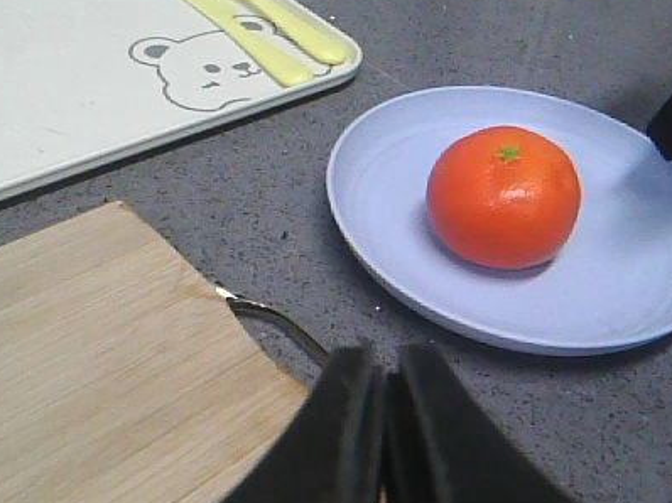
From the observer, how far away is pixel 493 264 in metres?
0.381

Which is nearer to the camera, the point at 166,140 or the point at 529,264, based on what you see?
the point at 529,264

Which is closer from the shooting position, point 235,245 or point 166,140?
point 235,245

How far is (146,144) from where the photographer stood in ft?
1.437

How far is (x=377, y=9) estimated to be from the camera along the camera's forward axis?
609 millimetres

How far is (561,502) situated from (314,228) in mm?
342

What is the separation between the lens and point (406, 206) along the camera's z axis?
0.431 meters

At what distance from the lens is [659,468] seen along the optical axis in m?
0.328

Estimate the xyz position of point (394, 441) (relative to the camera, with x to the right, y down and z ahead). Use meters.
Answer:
(0.008, 0.026, 0.113)

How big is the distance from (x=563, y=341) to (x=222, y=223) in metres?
0.175

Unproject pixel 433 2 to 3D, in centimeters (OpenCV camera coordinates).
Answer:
(7.5, -19.2, 62.6)

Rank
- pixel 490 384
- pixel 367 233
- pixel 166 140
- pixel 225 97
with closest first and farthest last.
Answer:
pixel 490 384, pixel 367 233, pixel 166 140, pixel 225 97

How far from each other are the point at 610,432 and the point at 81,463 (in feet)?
0.668

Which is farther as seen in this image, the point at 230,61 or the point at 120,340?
the point at 230,61

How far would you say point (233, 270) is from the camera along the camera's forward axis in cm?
38.8

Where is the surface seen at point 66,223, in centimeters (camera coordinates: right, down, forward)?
(-12.0, -1.3, 37.9)

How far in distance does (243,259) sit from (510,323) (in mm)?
128

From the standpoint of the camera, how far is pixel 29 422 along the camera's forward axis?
30.2cm

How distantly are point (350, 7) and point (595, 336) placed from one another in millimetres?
341

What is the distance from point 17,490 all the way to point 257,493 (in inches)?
9.05

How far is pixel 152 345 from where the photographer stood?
331 mm

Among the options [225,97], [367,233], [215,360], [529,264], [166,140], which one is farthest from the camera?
[225,97]

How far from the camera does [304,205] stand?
0.430 meters
